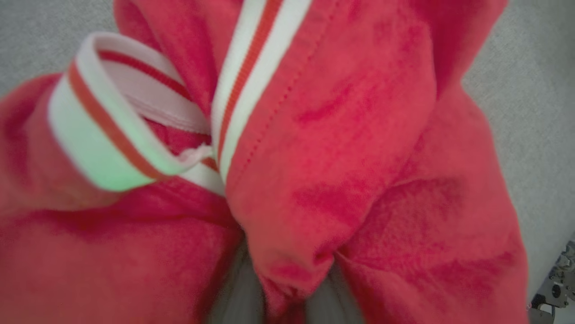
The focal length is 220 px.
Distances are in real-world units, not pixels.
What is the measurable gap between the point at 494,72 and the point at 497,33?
2.8 cm

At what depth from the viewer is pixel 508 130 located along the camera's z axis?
118mm

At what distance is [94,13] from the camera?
95mm

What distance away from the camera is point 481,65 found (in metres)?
0.120

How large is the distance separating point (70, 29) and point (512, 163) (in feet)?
0.755

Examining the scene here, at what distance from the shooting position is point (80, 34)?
0.092 meters

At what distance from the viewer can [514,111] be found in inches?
4.71

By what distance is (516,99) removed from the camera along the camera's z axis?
12.1 cm

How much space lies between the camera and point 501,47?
0.124 metres

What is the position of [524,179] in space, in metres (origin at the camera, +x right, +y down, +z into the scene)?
(0.133, 0.014, 0.116)

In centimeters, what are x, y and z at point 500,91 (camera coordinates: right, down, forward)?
(12.2, -3.6, 12.0)

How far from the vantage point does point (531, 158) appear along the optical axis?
118 mm

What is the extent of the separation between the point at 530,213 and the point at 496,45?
0.322ft

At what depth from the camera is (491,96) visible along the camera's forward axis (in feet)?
0.387

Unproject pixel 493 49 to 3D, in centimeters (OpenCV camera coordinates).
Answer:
(12.2, -6.2, 12.3)

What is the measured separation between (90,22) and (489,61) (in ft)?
0.677
